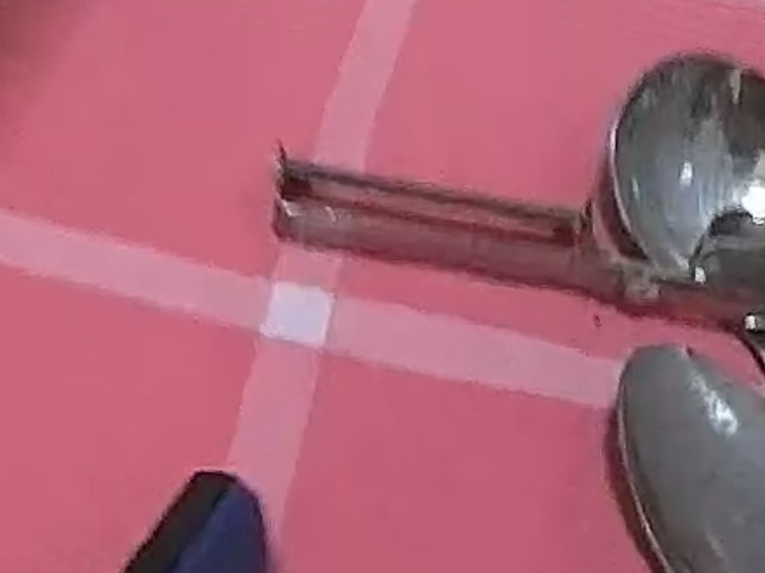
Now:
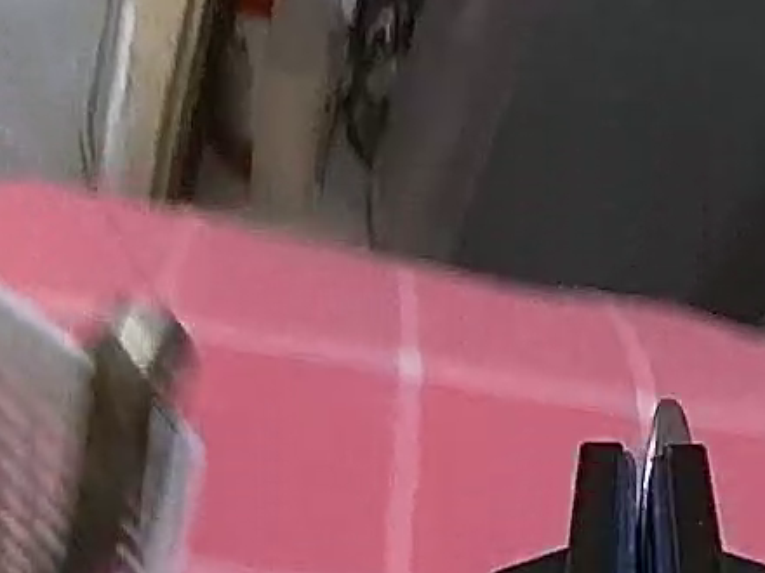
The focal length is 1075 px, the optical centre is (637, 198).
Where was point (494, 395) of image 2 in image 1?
out of view
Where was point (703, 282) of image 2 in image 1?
out of view
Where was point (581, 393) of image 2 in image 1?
out of view
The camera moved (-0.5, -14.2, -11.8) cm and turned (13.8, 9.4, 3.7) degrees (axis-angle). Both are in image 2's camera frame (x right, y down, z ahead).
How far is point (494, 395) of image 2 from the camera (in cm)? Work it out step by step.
Same point in image 1: out of view, so can't triangulate
Estimated depth ≈ 42.3 cm
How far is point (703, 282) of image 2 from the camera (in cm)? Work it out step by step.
Same point in image 1: out of view, so can't triangulate
Estimated depth ≈ 143.1 cm
